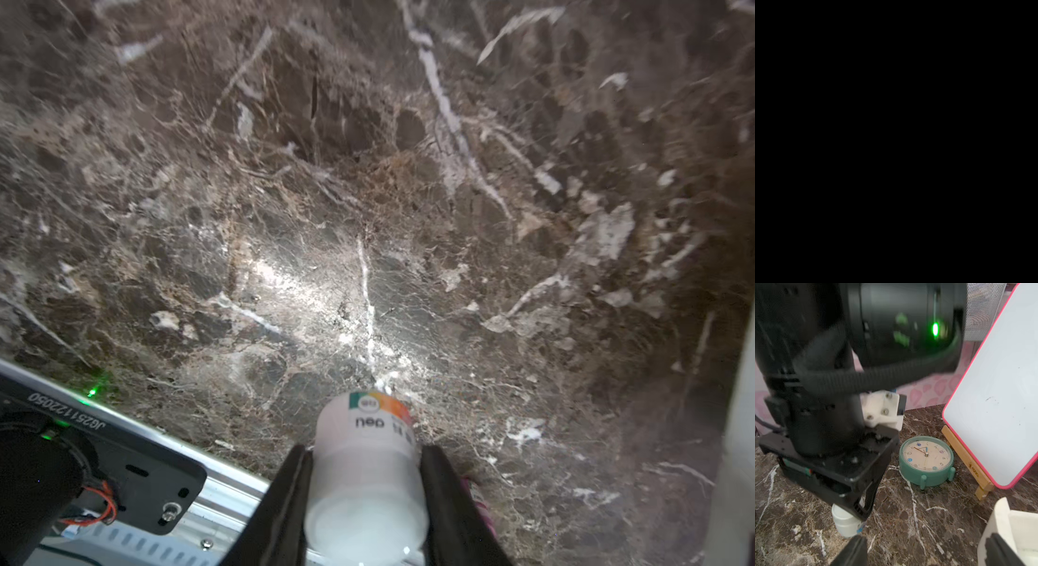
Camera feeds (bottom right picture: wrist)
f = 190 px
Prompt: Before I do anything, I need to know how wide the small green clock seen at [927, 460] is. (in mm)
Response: My estimate is 127 millimeters.

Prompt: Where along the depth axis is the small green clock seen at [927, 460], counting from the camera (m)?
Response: 0.421 meters.

